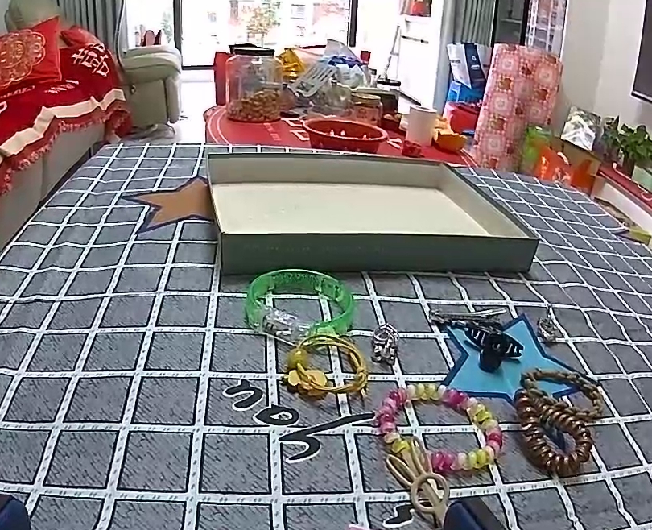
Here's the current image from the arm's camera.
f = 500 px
Query: What is the Euclidean distance between the surface at column 370, row 349 and the surface at column 63, row 105?
Result: 69.1 in.
Query: how far is it the surface at column 344, row 485 to the surface at column 32, row 55
Result: 91.4 in.
Query: i need the depth for the grey checked cloth at column 149, row 449
Result: 8.7 in.
